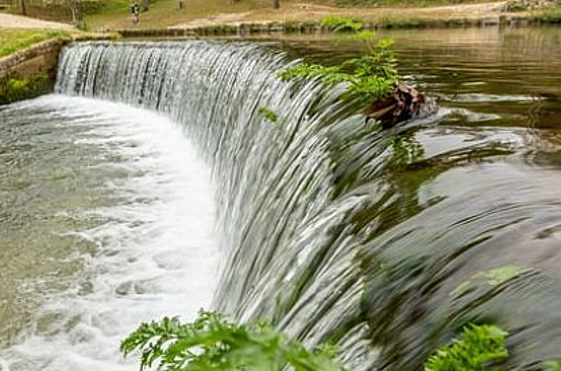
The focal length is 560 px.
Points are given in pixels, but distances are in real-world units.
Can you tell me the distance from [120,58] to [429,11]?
14.0 metres

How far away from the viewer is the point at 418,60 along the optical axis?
8.97m

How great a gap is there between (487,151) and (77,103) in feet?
45.3

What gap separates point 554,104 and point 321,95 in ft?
6.72

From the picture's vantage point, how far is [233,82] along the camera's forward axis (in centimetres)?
944

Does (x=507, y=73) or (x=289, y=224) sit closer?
(x=289, y=224)

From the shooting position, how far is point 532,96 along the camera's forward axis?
5.36 m

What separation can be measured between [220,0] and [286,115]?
31188mm

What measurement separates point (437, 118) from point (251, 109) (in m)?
3.82

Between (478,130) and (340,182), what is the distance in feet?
3.52

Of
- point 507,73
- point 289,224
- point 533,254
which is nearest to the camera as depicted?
point 533,254

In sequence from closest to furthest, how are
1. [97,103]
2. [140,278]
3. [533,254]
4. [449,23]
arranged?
[533,254] < [140,278] < [97,103] < [449,23]

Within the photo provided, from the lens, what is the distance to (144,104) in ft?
45.4

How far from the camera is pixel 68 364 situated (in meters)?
4.28

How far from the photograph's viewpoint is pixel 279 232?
4254mm

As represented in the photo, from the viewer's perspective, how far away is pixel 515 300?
1930 mm

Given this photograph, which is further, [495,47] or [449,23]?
[449,23]

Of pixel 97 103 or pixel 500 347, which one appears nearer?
pixel 500 347

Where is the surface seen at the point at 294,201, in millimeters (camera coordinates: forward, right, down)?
(4338, 100, 124)

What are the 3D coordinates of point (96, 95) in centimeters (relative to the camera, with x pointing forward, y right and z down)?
(1575, -532, -261)

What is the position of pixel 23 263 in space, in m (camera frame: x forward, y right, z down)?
(5.76, -2.74, 0.83)

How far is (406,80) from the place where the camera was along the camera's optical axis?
6484 millimetres

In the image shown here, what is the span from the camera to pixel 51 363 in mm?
4273
